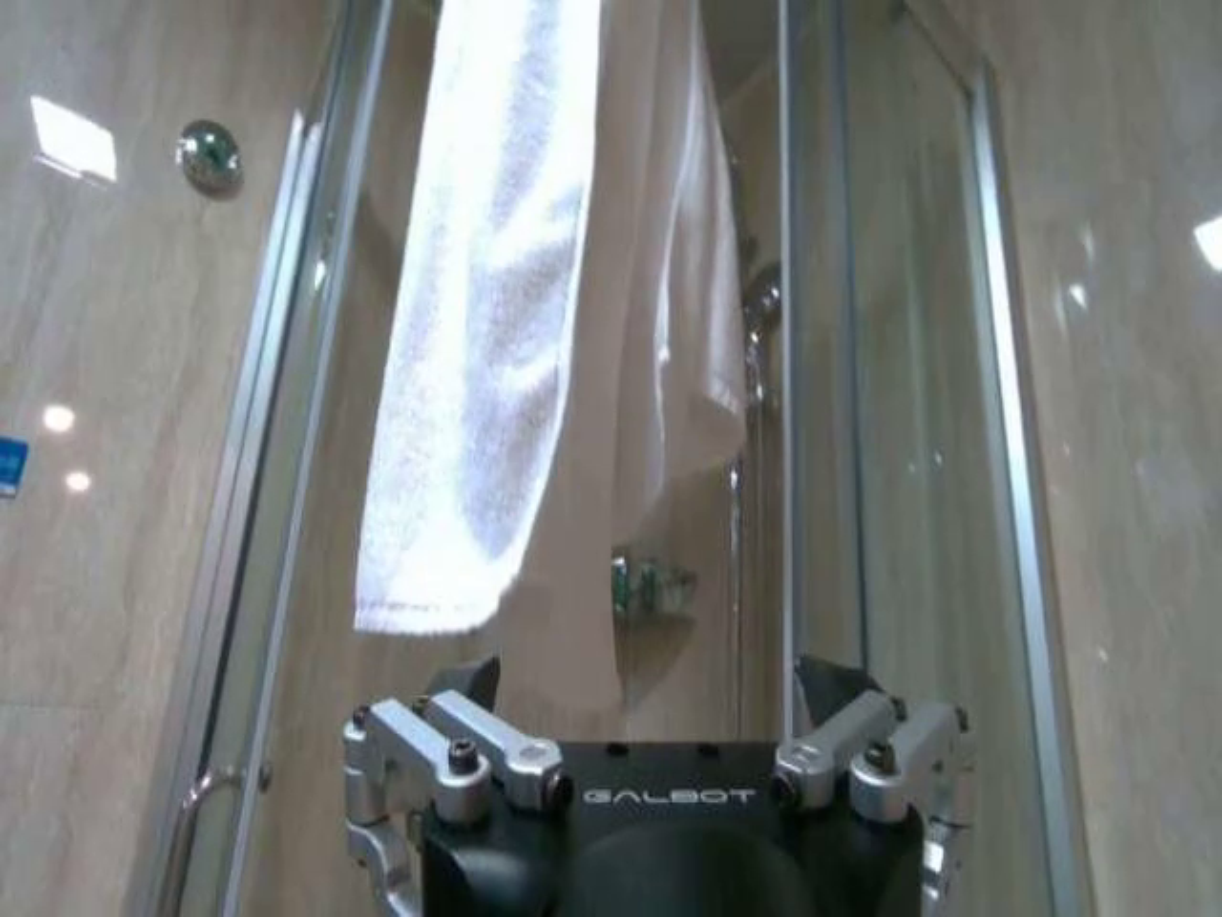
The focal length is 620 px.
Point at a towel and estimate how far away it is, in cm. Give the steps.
Location: (646, 402)
Opposite edges: (396, 315), (741, 370)
Apparent size = √((741 − 396)² + (370 − 315)²) = 349 px
Actual size ≈ 28.8 cm
Distance = focal length × actual size / apparent size = 620 × 28.8 / 349 = 51.2 cm
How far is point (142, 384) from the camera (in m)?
1.00
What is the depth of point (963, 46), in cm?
91.8
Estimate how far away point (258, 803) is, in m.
0.60
